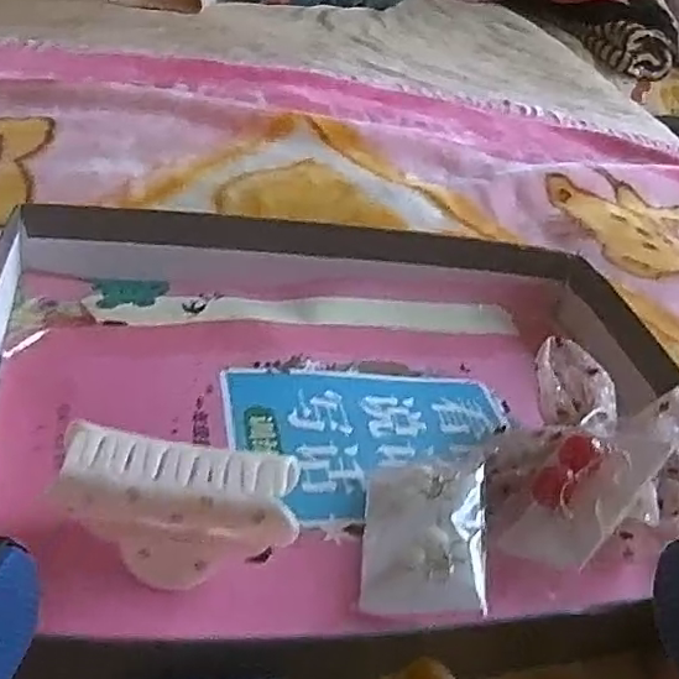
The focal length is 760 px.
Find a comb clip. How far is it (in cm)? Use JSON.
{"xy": [175, 499], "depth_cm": 21.3}
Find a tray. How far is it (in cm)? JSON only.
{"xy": [330, 637], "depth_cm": 18.4}
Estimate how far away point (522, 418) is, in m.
0.336
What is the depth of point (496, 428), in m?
0.323
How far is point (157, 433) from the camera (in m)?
0.280
